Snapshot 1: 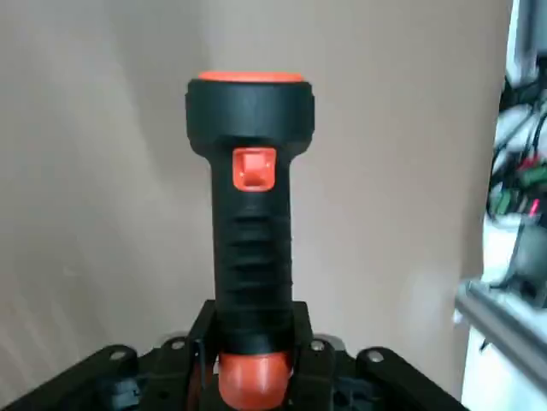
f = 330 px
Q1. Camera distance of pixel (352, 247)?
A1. 41.6 cm

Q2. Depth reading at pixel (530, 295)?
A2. 42.7 cm

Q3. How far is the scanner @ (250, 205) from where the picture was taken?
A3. 11.9 cm

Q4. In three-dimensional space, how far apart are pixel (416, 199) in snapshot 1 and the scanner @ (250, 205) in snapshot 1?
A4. 34.4 cm

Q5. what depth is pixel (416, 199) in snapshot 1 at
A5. 40.9 cm

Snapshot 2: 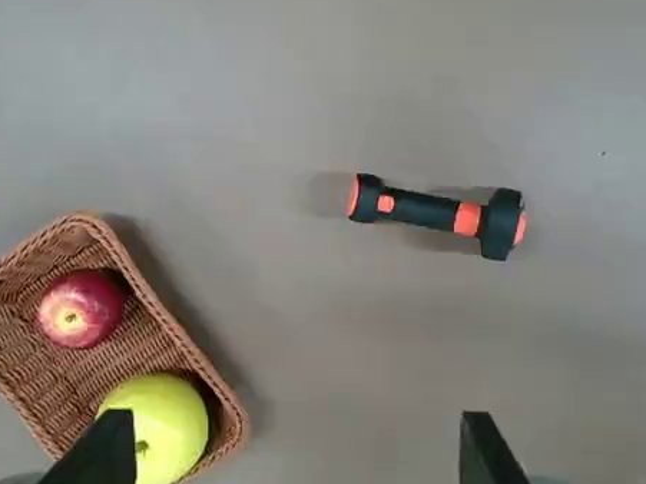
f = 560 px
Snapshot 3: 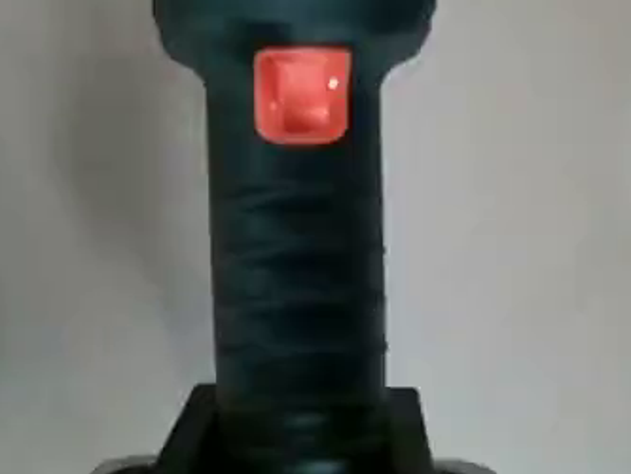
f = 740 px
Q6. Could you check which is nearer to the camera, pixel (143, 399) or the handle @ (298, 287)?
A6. The handle @ (298, 287)

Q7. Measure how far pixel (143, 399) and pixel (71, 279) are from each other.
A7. 11.7 cm

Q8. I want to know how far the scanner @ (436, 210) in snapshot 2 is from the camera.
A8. 54.9 cm

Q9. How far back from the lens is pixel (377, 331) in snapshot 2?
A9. 62.1 cm

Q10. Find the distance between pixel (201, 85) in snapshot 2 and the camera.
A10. 57.7 cm

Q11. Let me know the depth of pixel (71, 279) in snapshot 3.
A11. 43.1 cm

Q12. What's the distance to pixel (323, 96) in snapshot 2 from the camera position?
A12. 58.2 cm

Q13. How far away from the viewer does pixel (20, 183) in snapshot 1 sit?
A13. 31.4 cm

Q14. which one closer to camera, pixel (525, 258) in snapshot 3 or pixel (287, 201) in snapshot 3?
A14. Pixel (287, 201) in snapshot 3

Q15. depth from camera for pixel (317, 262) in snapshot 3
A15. 12.5 cm

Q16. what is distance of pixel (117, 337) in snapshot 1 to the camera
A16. 39.8 cm

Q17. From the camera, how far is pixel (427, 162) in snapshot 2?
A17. 59.5 cm

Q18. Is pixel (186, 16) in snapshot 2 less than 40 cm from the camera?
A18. No

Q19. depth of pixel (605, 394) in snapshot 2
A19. 63.7 cm

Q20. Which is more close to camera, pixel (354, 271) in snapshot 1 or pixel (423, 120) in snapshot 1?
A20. Pixel (423, 120) in snapshot 1

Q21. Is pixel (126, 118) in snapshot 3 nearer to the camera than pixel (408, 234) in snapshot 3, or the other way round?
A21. Pixel (126, 118) in snapshot 3

